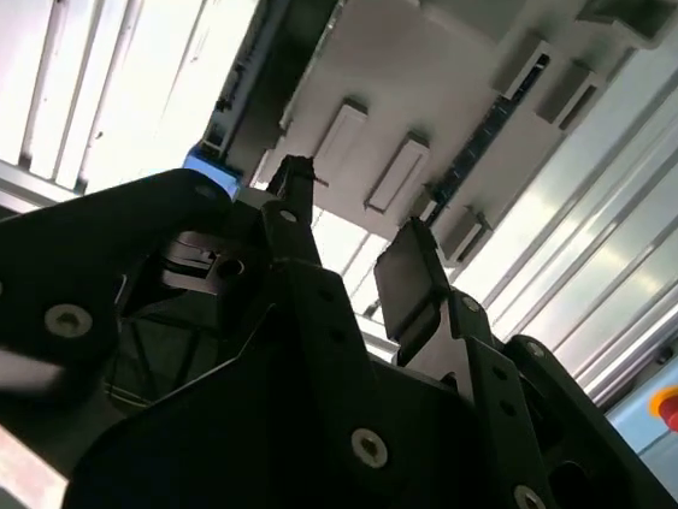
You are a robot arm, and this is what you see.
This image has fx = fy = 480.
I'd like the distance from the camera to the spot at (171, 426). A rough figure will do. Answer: Its depth is about 6 centimetres.
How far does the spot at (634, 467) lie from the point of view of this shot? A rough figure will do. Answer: It's roughly 9 centimetres from the lens.
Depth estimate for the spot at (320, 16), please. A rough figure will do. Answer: About 14 centimetres from the camera.
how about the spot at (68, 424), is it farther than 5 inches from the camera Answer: Nope.
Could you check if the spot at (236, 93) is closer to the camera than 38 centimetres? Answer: Yep.
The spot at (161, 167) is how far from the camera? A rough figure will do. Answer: It's about 33 centimetres away.
